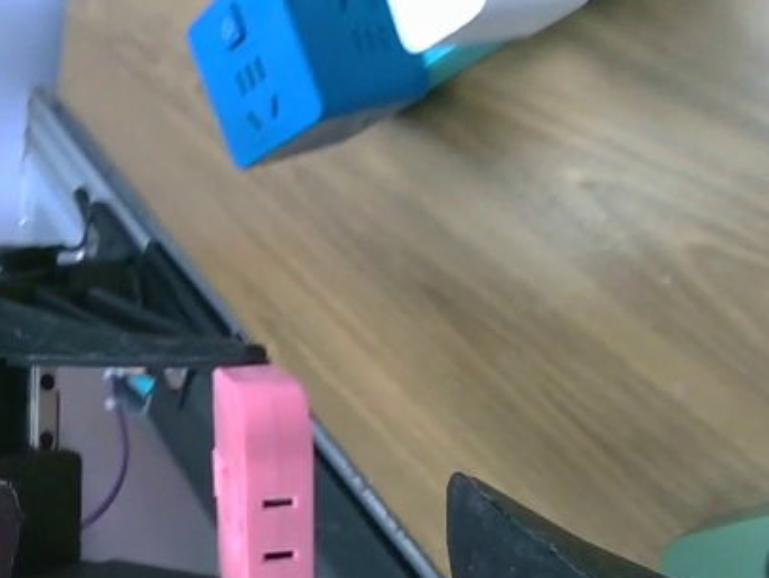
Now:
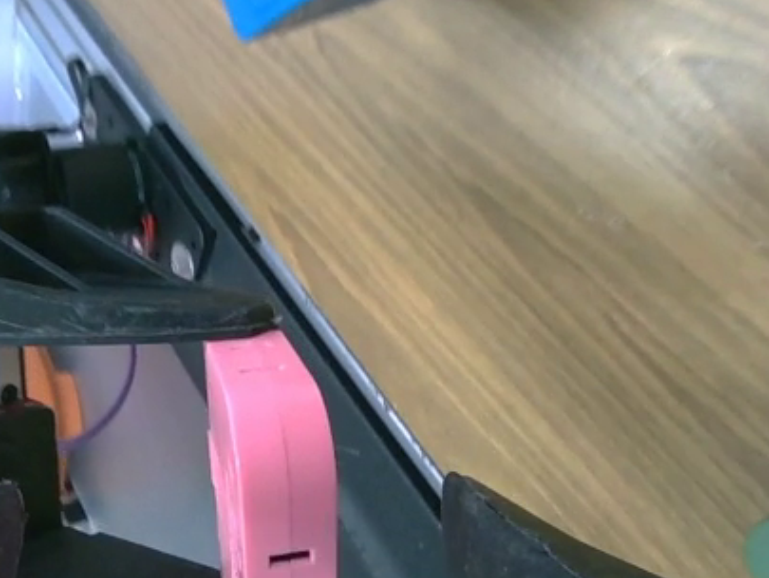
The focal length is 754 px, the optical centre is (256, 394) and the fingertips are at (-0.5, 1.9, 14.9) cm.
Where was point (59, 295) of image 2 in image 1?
[109, 330]
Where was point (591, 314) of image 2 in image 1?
[530, 386]
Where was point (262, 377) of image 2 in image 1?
[261, 381]
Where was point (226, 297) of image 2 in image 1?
[231, 341]
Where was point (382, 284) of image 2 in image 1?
[355, 373]
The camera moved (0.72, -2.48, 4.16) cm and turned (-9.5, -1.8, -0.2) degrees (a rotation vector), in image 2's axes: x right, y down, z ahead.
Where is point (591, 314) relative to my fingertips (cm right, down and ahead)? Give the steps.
In image 1: (530, 386)
Lens distortion: small
Without the rotation = (530, 386) rotated by (9.5, 1.8, 0.2) degrees = (562, 260)
Disparity in y = 260 - 314 = -54 px
Pixels from centre = 260 - 394 = -134 px
Depth = (focal length * move down - pixels from centre * move ahead) / disparity = (754 * (-2.48) - (-134) * 4.16) / (-54) = (-1869.92 - (-557.44)) / (-54) = -1312.48 / (-54) = 24.3 cm
Right of the camera = (x - centre x) * depth / focal length = (591 - 256) * 24.3 / 754 = 10.8 cm
Down from the camera = (y - centre y) * depth / focal length = (314 - 394) * 24.3 / 754 = -2.6 cm
From the fingertips = (right, down, depth) - fingertips = (10.8, -2.6, 24.3) - (-0.5, 1.9, 14.9) = (11.3, -4.5, 9.4) cm
Between the fingers? no
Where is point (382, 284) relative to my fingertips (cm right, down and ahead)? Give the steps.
In image 1: (355, 373)
Lens distortion: small
Without the rotation = (355, 373) rotated by (9.5, 1.8, 0.2) degrees = (382, 246)
Disparity in y = 246 - 284 = -38 px
Pixels from centre = 246 - 394 = -148 px
Depth = (focal length * move down - pixels from centre * move ahead) / disparity = (754 * (-2.48) - (-148) * 4.16) / (-38) = (-1869.92 - (-615.68)) / (-38) = -1254.24 / (-38) = 33.0 cm
Right of the camera = (x - centre x) * depth / focal length = (382 - 256) * 33.0 / 754 = 5.5 cm
Down from the camera = (y - centre y) * depth / focal length = (284 - 394) * 33.0 / 754 = -4.8 cm
From the fingertips = (right, down, depth) - fingertips = (5.5, -4.8, 33.0) - (-0.5, 1.9, 14.9) = (6.0, -6.7, 18.1) cm
Between the fingers? no
